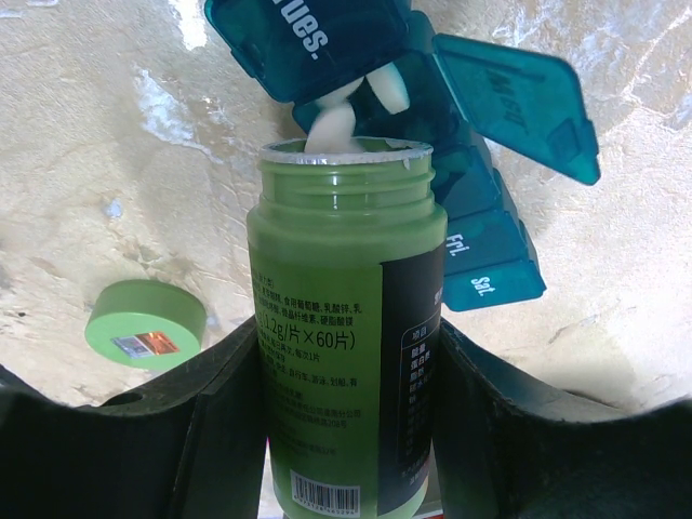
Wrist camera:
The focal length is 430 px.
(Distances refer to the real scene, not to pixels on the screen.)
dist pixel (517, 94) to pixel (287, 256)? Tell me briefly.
It comes to 6.1 centimetres.
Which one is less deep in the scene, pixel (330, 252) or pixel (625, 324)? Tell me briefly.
Pixel (330, 252) sits closer.
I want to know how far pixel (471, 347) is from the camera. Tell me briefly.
Somewhere near 10.4 centimetres.
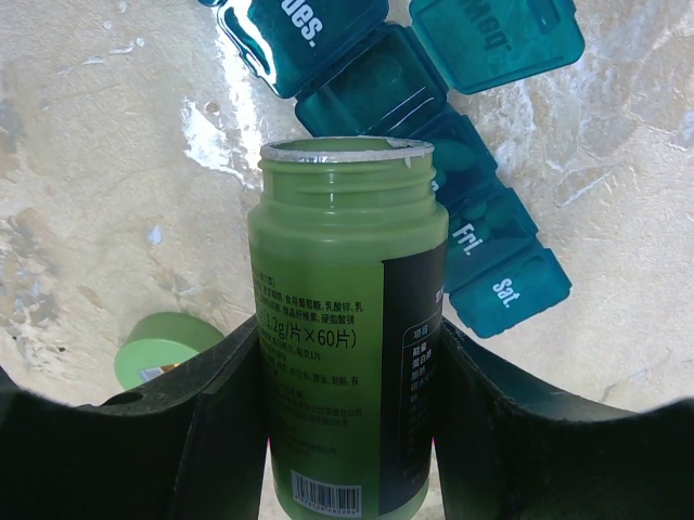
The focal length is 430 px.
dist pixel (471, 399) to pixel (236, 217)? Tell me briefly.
It comes to 11.6 centimetres.
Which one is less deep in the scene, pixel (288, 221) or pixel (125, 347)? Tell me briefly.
Pixel (288, 221) sits closer.
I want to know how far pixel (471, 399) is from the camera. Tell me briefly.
Somewhere near 8.8 centimetres.
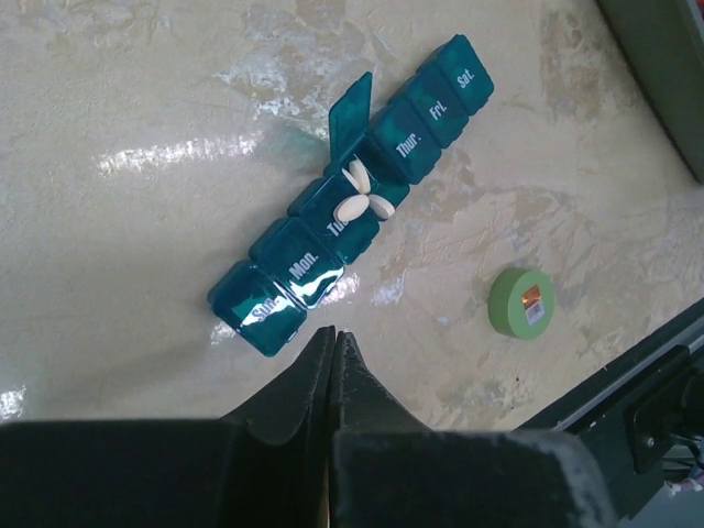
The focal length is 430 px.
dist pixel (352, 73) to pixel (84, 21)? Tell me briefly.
It comes to 12.3 centimetres.
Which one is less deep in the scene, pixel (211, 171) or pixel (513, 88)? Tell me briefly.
Pixel (211, 171) sits closer.
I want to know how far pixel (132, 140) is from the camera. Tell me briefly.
Somewhere near 18.1 centimetres.
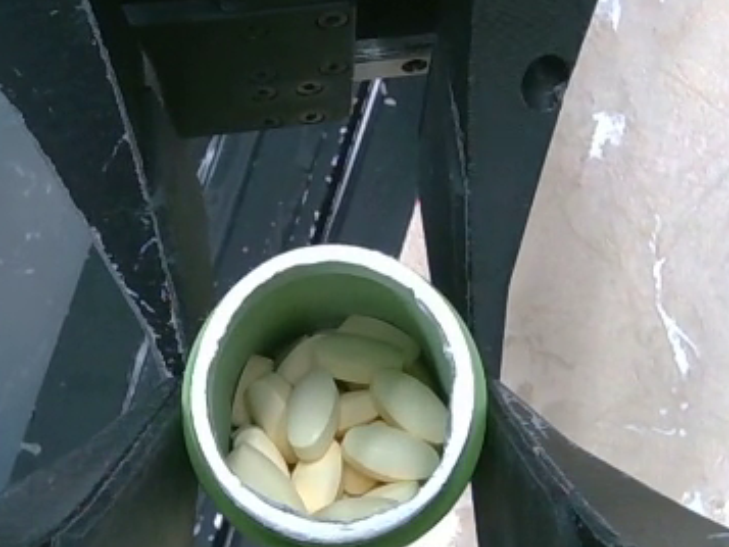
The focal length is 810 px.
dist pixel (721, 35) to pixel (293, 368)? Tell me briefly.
It comes to 27.8 centimetres.
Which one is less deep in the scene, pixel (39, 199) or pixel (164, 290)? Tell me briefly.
Pixel (164, 290) sits closer.
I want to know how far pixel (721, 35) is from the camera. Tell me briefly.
Somewhere near 33.3 centimetres.
